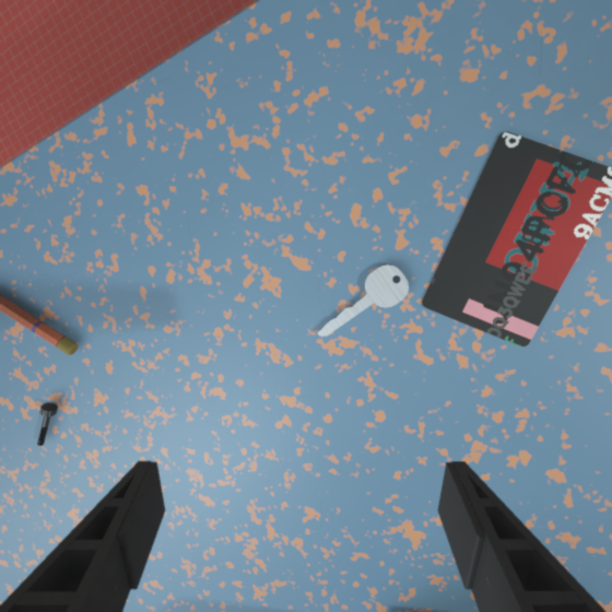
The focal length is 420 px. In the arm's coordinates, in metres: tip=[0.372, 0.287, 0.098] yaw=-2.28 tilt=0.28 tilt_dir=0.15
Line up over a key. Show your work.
Key: pixel (375, 293)
Spot straight below the gripper: (349, 350)
Error right in the image ≈ 0.012 m
Error up in the image ≈ 0.032 m
Image right, in the arm's axes = (cos(yaw), sin(yaw)) = (cos(-2.28), sin(-2.28)) = (-0.651, -0.759)
Image up, in the arm's axes = (-sin(yaw), cos(yaw)) = (0.759, -0.651)
Move = error right × image right + error up × image up = 0.012 × (-0.651, -0.759) + 0.032 × (0.759, -0.651) = (0.016, -0.030) m
New position = tip + move = (0.372, 0.287) + (0.016, -0.030) = (0.388, 0.257) m
Distance to move = √(0.016² + (-0.030)²) = 0.034 m
Lined up already (within 0.02 m)? 0.034 ≥ 0.02, so no
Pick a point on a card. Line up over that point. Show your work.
Card: pixel (518, 237)
Spot straight below the gripper: (349, 350)
Error right in the image ≈ 0.076 m
Error up in the image ≈ 0.060 m
Image right, in the arm's axes = (cos(yaw), sin(yaw)) = (cos(-2.28), sin(-2.28)) = (-0.651, -0.759)
Image up, in the arm's axes = (-sin(yaw), cos(yaw)) = (0.759, -0.651)
Move = error right × image right + error up × image up = 0.076 × (-0.651, -0.759) + 0.060 × (0.759, -0.651) = (-0.004, -0.097) m
New position = tip + move = (0.372, 0.287) + (-0.004, -0.097) = (0.368, 0.190) m
Distance to move = √((-0.004)² + (-0.097)²) = 0.097 m
Lined up already (within 0.02 m)? 0.097 ≥ 0.02, so no
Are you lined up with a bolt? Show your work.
Bolt: pixel (48, 412)
Spot straight below the gripper: (349, 350)
Error right in the image ≈ -0.186 m
Error up in the image ≈ -0.052 m
Image right, in the arm's axes = (cos(yaw), sin(yaw)) = (cos(-2.28), sin(-2.28)) = (-0.651, -0.759)
Image up, in the arm's axes = (-sin(yaw), cos(yaw)) = (0.759, -0.651)
Move = error right × image right + error up × image up = -0.186 × (-0.651, -0.759) + (-0.052) × (0.759, -0.651) = (0.082, 0.175) m
New position = tip + move = (0.372, 0.287) + (0.082, 0.175) = (0.454, 0.462) m
Distance to move = √(0.082² + 0.175²) = 0.193 m
Lined up (within 0.02 m)? 0.193 ≥ 0.02, so no
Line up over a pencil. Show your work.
Pencil: pixel (38, 327)
Spot straight below the gripper: (349, 350)
Error right in the image ≈ -0.186 m
Error up in the image ≈ 0.003 m
Image right, in the arm's axes = (cos(yaw), sin(yaw)) = (cos(-2.28), sin(-2.28)) = (-0.651, -0.759)
Image up, in the arm's axes = (-sin(yaw), cos(yaw)) = (0.759, -0.651)
Move = error right × image right + error up × image up = -0.186 × (-0.651, -0.759) + 0.003 × (0.759, -0.651) = (0.123, 0.139) m
New position = tip + move = (0.372, 0.287) + (0.123, 0.139) = (0.495, 0.426) m
Distance to move = √(0.123² + 0.139²) = 0.186 m
Lined up already (within 0.02 m)? 0.186 ≥ 0.02, so no
